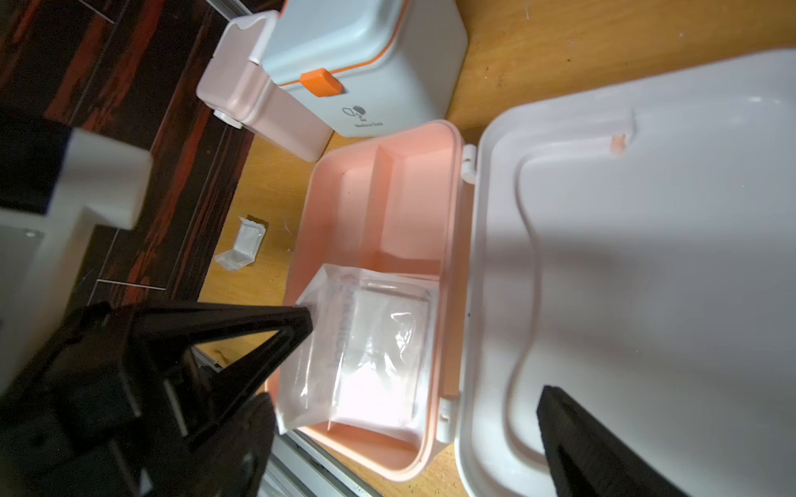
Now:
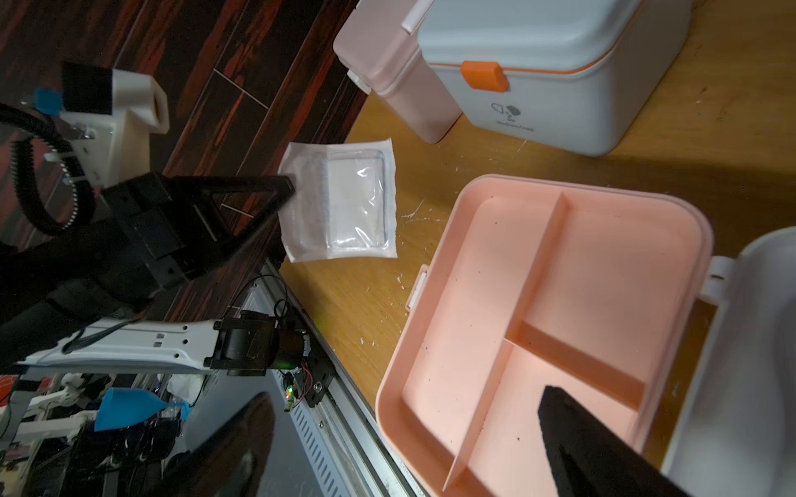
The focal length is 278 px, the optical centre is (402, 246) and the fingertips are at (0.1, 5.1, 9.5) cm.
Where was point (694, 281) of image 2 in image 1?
[455, 168]
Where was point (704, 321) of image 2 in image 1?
[470, 197]
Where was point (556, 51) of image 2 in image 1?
[356, 47]
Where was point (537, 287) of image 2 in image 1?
[382, 224]
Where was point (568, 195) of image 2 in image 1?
[384, 145]
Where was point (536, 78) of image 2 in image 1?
[355, 73]
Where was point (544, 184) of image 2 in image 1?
[366, 143]
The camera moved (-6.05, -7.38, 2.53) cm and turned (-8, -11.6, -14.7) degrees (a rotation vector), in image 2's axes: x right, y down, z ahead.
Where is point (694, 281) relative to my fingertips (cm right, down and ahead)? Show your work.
Same point in image 1: (455, 168)
Lens distortion: small
With the camera's turn undone = (455, 168) rotated by (8, 11.6, 14.7) degrees = (547, 143)
Shift in x = 547 - 694 = -147 px
Pixels from centre = 547 - 402 = 145 px
Depth = (focal length · move right - pixels from centre · move ahead) / shift = (278 · (-6.05) - 145 · 2.53) / (-147) = (-1681.9 - 366.85) / (-147) = -2048.75 / (-147) = 13.9 cm
Right of the camera = (x - centre x) · depth / focal length = (694 - 402) · 13.9 / 278 = 14.6 cm
Down from the camera = (y - centre y) · depth / focal length = (281 - 246) · 13.9 / 278 = 1.8 cm
Offset = (right, down, depth) - fingertips = (14.6, 1.8, 13.9) - (0.1, 5.1, 9.5) = (14.5, -3.3, 4.4) cm
Would the fingertips close on that exact spot? no
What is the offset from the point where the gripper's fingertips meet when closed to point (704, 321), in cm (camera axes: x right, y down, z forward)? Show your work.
Same point in image 1: (470, 197)
Lens distortion: small
With the camera's turn undone = (470, 197) rotated by (8, 11.6, 14.7) degrees = (554, 179)
Shift in x = 554 - 704 = -150 px
Pixels from centre = 554 - 402 = 152 px
Depth = (focal length · move right - pixels from centre · move ahead) / shift = (278 · (-6.05) - 152 · 2.53) / (-150) = (-1681.9 - 384.56) / (-150) = -2066.46 / (-150) = 13.8 cm
Right of the camera ≈ 15.0 cm
Down from the camera ≈ 3.4 cm
Offset = (right, down, depth) - fingertips = (15.0, 3.4, 13.8) - (0.1, 5.1, 9.5) = (14.9, -1.7, 4.3) cm
Would the fingertips close on that exact spot? no
